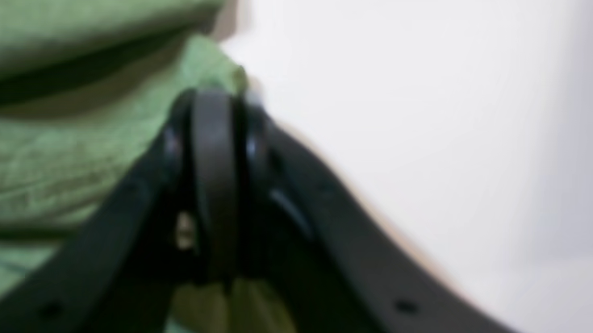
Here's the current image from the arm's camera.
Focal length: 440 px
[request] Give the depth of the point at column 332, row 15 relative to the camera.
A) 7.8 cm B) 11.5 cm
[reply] B
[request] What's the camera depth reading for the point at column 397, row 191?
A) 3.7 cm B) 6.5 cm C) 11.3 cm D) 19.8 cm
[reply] C
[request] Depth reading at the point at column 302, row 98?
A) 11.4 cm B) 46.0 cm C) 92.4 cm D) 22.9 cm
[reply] A
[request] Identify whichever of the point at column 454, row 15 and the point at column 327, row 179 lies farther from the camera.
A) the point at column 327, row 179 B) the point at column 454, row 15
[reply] B
